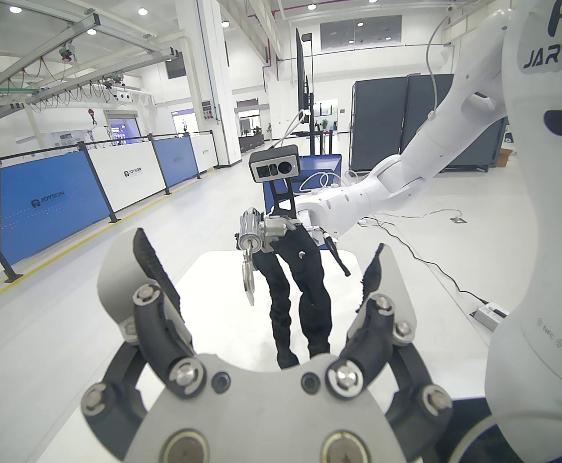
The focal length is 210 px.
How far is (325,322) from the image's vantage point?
22.5cm

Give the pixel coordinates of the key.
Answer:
(248, 278)

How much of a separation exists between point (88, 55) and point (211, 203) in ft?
15.241

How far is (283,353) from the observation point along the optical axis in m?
0.267

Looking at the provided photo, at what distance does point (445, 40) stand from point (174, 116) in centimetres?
758.9

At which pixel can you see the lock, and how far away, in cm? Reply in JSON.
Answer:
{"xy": [250, 229], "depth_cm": 17.5}

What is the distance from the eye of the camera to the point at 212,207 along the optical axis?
3.209 meters

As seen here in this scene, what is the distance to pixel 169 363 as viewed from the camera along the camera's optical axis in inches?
2.46

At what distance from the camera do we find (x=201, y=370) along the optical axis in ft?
0.199

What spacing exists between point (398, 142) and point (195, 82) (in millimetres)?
4329

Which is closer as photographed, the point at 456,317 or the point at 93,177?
the point at 456,317

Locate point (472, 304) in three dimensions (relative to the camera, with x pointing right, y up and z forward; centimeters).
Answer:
(121.1, -41.7, 117.0)

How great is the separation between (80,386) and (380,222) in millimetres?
2642

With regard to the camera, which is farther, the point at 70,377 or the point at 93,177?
the point at 93,177

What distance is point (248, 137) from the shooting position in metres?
6.566

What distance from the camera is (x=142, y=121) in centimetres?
546.4

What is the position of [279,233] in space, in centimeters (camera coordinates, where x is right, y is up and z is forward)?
(0.9, 0.2, 18.4)

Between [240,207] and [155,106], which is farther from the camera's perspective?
[155,106]

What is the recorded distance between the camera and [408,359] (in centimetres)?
7.0
